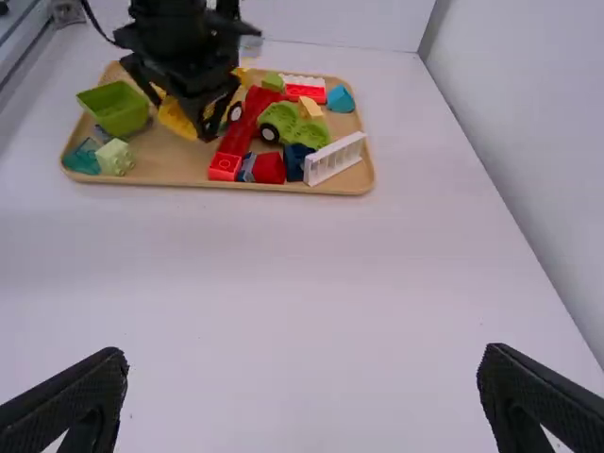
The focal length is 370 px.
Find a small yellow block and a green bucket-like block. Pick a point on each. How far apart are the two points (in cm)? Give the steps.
Small yellow block: at (309, 108), depth ≈ 51.3 cm
Green bucket-like block: at (116, 106), depth ≈ 47.5 cm
Offset in the image plane ≈ 25.0 cm
Depth offset = 51.3 - 47.5 = 3.8 cm
Distance = √(offset in the image plane² + depth offset²) = √(25.0² + 3.8²) = 25.3 cm
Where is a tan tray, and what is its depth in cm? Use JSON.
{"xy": [168, 159], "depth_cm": 45.9}
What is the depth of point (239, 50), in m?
0.380
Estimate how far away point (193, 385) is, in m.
0.304
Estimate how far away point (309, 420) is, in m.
0.299
